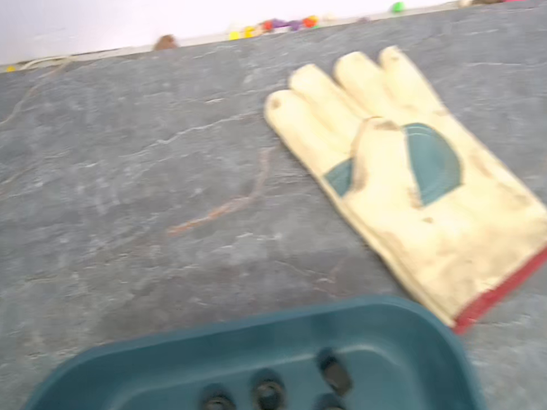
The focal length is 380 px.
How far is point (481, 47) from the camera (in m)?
0.38
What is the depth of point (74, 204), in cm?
31.6
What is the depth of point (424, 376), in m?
0.25
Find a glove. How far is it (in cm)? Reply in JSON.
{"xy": [458, 228], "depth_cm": 29.3}
